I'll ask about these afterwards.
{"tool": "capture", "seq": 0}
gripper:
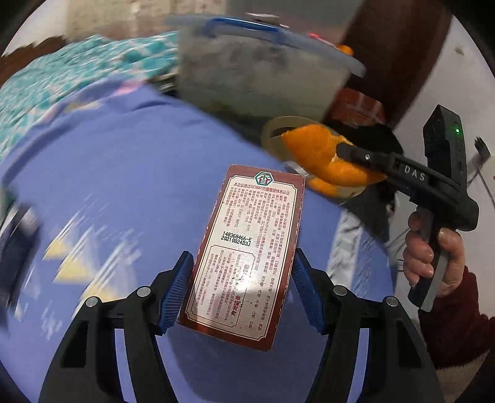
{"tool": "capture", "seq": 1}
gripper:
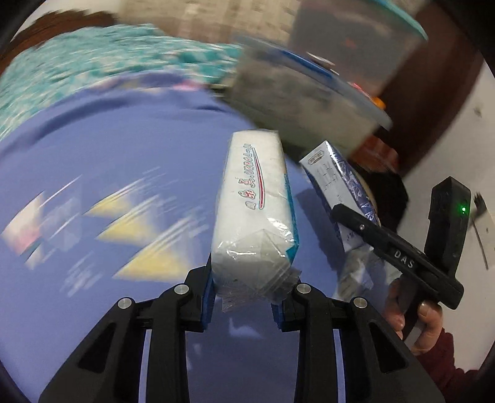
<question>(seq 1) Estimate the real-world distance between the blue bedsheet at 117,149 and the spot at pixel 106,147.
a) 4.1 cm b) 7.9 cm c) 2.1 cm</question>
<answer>c) 2.1 cm</answer>
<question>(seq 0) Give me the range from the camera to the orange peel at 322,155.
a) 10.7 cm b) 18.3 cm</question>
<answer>b) 18.3 cm</answer>
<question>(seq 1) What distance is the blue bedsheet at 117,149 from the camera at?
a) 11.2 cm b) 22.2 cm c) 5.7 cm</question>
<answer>b) 22.2 cm</answer>
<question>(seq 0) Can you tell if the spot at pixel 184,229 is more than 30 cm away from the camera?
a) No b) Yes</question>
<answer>a) No</answer>
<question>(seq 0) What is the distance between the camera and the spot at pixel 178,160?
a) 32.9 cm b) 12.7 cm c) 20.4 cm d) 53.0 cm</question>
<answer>c) 20.4 cm</answer>
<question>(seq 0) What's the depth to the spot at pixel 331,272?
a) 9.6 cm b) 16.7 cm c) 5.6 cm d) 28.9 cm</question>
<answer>b) 16.7 cm</answer>
